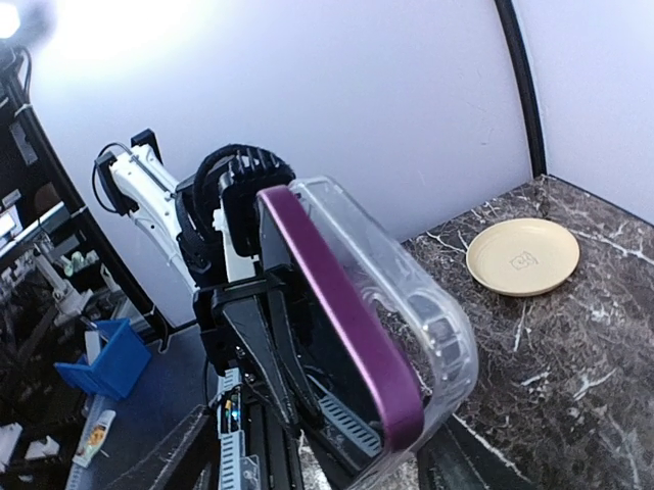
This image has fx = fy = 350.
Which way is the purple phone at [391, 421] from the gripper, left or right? Right
